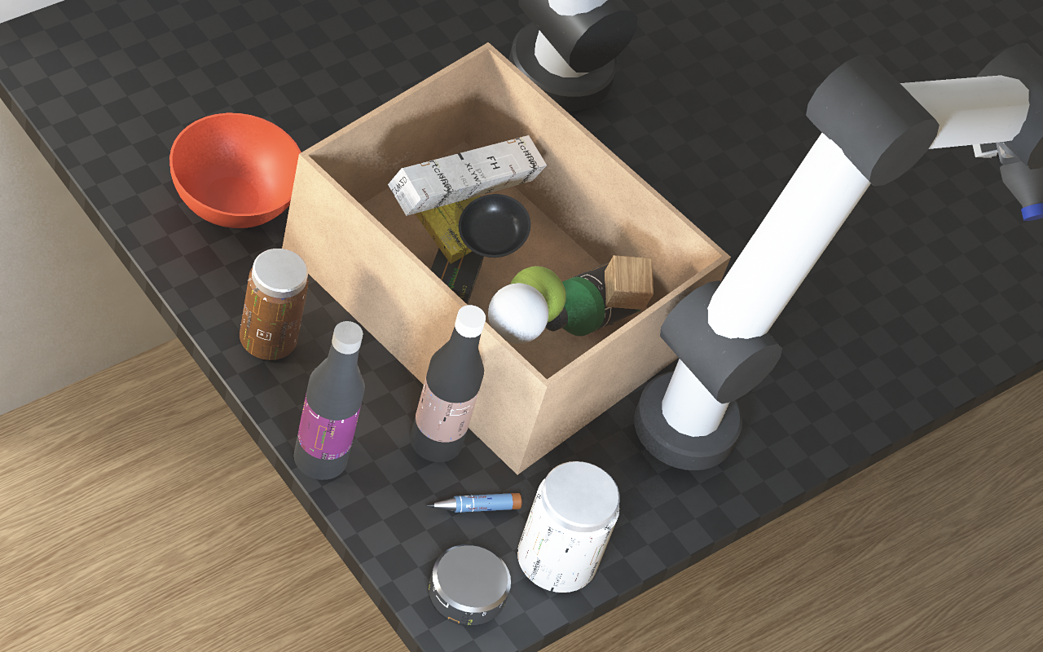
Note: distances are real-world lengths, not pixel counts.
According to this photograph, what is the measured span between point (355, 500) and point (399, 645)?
36.78 inches

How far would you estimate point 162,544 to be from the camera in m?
3.664

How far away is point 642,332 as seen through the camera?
2782 mm

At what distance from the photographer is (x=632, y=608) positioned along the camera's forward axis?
3750 millimetres

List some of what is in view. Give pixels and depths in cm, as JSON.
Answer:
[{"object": "bowl", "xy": [235, 169], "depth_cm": 298.6}]

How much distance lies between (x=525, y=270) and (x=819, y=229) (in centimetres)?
36.6

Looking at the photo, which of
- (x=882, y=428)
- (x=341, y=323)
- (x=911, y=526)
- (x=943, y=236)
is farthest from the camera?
(x=911, y=526)

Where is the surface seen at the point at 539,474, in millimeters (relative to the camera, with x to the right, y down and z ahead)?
(21, 167, 2810)

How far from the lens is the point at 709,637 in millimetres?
3744

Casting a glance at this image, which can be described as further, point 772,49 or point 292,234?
point 772,49

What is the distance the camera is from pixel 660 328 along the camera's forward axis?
2.822 metres

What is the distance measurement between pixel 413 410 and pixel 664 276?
1.120ft

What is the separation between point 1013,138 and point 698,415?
467 millimetres

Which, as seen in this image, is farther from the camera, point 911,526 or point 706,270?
point 911,526

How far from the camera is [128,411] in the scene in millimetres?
3793

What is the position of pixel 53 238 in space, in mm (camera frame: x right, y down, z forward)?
(-651, -122, 3482)

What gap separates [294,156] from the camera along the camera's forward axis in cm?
295.3

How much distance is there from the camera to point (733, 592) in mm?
3801
